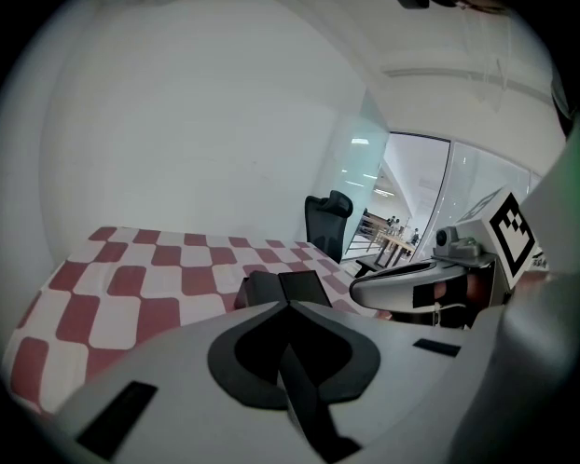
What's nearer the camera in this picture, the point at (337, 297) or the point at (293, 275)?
point at (293, 275)
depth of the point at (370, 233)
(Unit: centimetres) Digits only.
335.9
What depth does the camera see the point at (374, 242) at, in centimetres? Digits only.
349.6
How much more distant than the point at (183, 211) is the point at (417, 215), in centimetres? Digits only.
205.6
